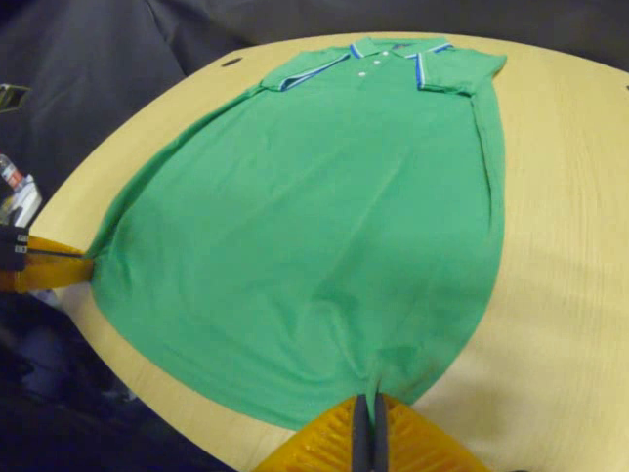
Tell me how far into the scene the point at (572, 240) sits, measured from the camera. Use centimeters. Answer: About 14.8 cm from the camera.
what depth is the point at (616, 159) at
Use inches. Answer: The camera is 6.9 in from the point at (616, 159).
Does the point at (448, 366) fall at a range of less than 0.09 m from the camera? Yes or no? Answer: no
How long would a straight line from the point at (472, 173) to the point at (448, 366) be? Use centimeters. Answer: 15.7 cm
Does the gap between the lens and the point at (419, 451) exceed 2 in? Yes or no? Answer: yes
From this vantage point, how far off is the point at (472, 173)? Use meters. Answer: About 0.207 m.
